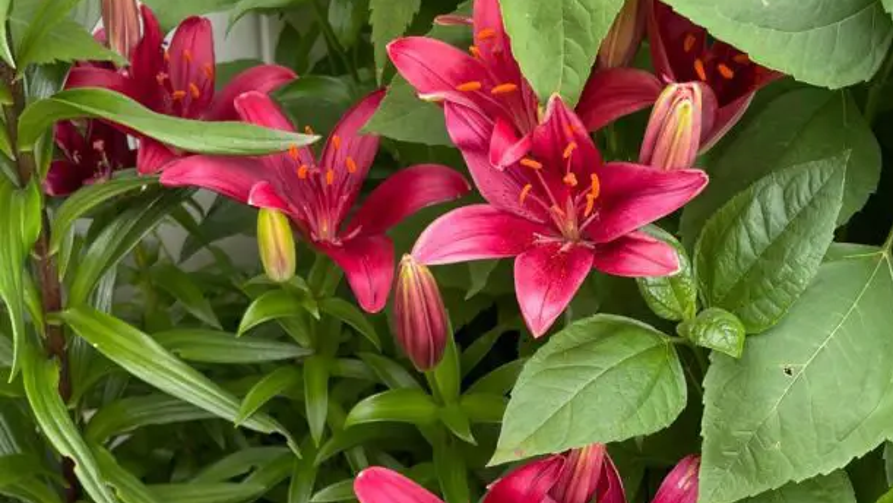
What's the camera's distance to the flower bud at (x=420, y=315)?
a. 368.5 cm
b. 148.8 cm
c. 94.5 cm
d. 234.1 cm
c.
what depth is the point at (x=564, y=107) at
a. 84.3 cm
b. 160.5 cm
a.
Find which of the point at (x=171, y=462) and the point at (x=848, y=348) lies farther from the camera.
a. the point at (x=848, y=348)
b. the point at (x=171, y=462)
b.
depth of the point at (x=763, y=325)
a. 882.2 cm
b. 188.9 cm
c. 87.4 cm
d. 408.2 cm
c.
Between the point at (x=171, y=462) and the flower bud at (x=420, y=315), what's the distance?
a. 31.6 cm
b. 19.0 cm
a.
